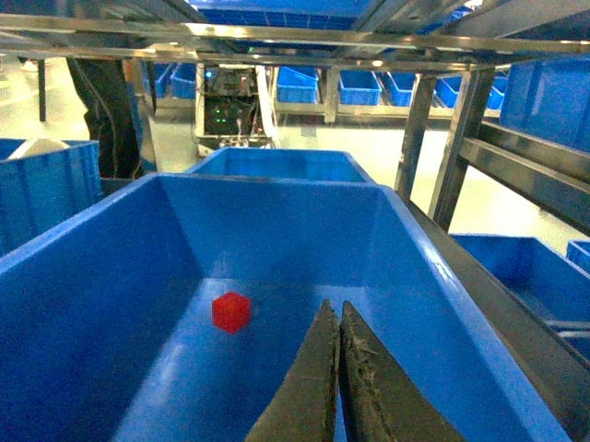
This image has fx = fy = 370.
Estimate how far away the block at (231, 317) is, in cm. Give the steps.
Real size ≈ 5.3 cm
Edge pixels: (231, 292), (231, 333)
Size in pixels = 333 - 292 = 41 px
Depth = focal length × real size / size in pixels = 370 × 5.3 / 41 = 47.8 cm
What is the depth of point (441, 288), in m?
0.28
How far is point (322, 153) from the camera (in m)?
0.95
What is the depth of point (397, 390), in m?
0.07
